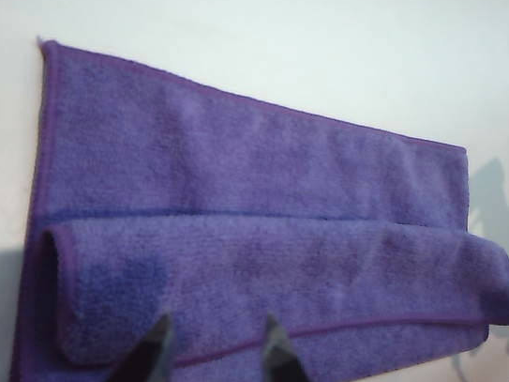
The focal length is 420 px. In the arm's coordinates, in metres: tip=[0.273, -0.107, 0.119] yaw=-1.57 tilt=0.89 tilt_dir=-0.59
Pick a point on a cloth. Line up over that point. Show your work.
Cloth: pixel (194, 201)
Going straight down, the gripper lands at: (122, 295)
Offset right in the picture ≈ 0.038 m
Offset up in the picture ≈ 0.037 m
Picture right, in the arm's axes = (cos(yaw), sin(yaw)) = (cos(-1.57), sin(-1.57)) = (0.001, -1.000)
Picture up, in the arm's axes = (-sin(yaw), cos(yaw)) = (1.000, 0.001)
Move = offset right · picture right + offset up · picture up = 0.038 · (0.001, -1.000) + 0.037 · (1.000, 0.001) = (0.037, -0.038) m
Target = tip + move = (0.273, -0.107) + (0.037, -0.038) = (0.310, -0.145) m
Distance to move = √(0.037² + (-0.038)²) = 0.053 m
Lined up to begin with (within 0.02 m)? 0.053 ≥ 0.02, so no
